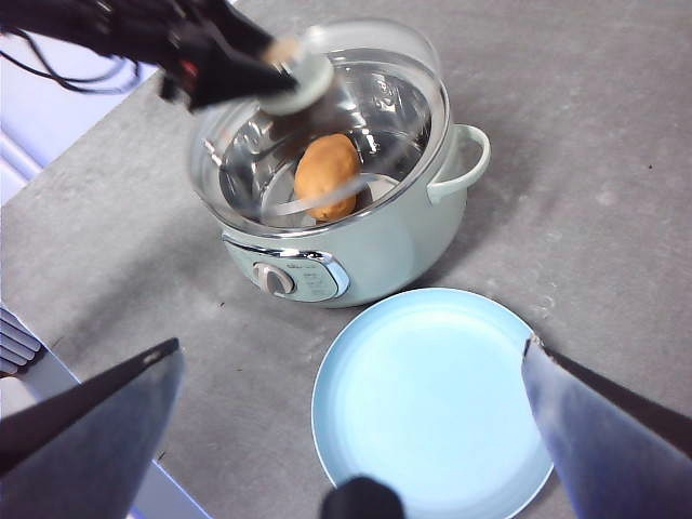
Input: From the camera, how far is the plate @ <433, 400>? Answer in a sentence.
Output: The camera depth at the plate @ <433, 400> is 40.6 centimetres.
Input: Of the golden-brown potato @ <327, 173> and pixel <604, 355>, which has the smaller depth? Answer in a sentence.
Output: Between the golden-brown potato @ <327, 173> and pixel <604, 355>, the one that comes first in depth is pixel <604, 355>.
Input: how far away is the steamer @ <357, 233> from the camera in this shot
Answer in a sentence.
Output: Relative to the camera, the steamer @ <357, 233> sits at a depth of 38.0 centimetres.
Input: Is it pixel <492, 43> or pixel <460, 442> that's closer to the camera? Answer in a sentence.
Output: Pixel <492, 43> and pixel <460, 442> differ in depth, and the closer of them is pixel <460, 442>.
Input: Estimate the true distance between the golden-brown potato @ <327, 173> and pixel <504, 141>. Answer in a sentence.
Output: The segment joining the golden-brown potato @ <327, 173> and pixel <504, 141> has a length of 22.5 centimetres.
